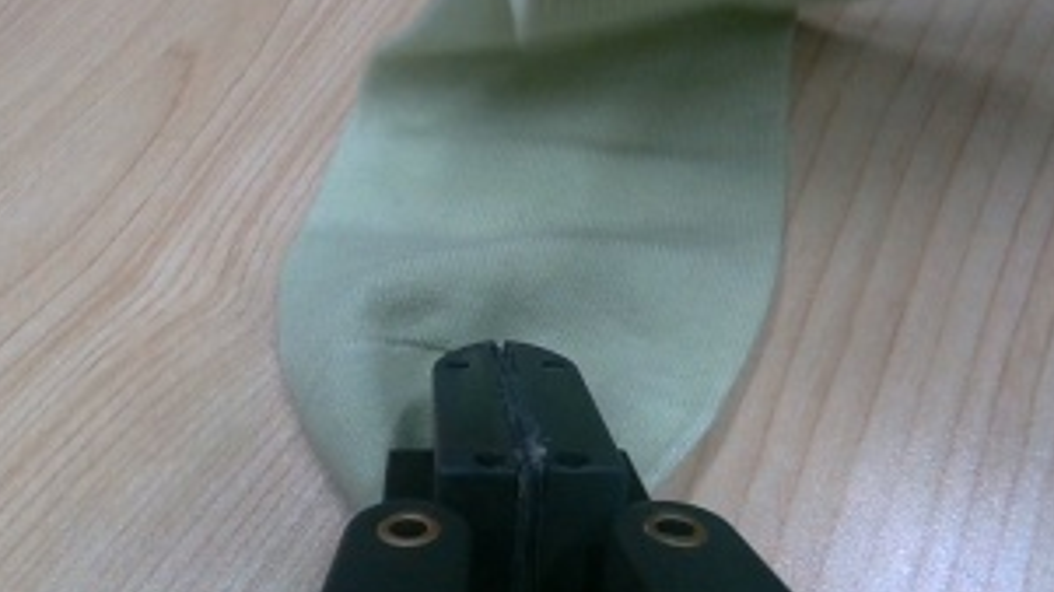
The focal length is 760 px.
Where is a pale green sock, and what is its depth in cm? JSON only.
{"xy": [548, 211], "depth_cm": 11.8}
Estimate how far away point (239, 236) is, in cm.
13.9
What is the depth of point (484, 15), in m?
0.142
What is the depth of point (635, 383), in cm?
10.0
